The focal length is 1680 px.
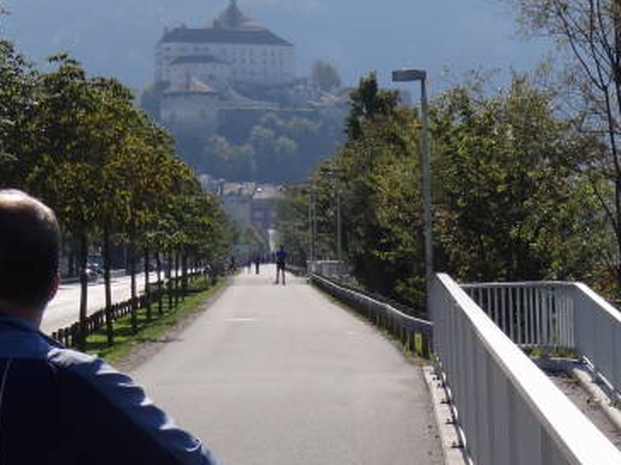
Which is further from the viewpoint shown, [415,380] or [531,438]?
[415,380]

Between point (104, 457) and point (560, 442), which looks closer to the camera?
point (104, 457)

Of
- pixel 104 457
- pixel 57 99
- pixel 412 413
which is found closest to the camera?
pixel 104 457

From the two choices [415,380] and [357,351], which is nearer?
[415,380]

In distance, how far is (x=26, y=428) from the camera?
9.85 ft

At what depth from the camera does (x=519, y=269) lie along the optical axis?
32.8 meters

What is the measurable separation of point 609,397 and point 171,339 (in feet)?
63.0

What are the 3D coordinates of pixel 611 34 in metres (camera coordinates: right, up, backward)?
(6.73, 4.42, -37.59)

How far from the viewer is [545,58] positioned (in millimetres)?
38086

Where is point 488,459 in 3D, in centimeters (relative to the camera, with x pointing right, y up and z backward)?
(97, -124, -924)

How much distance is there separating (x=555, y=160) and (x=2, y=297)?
109ft

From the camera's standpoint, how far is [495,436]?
28.1 ft

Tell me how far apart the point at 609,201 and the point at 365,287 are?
27454 millimetres

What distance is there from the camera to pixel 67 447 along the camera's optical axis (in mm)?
3012

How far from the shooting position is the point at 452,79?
42.3 meters

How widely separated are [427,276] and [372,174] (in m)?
18.3

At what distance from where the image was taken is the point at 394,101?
7722 cm

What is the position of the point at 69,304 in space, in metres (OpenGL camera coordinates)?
(-9.53, -2.83, -66.51)

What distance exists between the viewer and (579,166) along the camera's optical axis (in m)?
37.3

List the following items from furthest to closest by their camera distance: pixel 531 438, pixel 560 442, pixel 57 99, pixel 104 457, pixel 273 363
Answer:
pixel 57 99
pixel 273 363
pixel 531 438
pixel 560 442
pixel 104 457

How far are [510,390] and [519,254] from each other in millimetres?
25746

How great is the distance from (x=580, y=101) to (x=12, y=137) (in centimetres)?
1994

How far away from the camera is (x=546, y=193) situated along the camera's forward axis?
3395 cm
